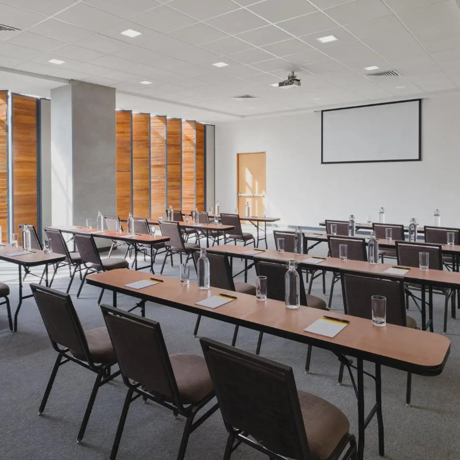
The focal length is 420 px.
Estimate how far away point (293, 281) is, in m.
2.330
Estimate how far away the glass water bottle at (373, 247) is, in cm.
368.6
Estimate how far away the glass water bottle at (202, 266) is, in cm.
275.4
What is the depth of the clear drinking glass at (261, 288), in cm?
247.3
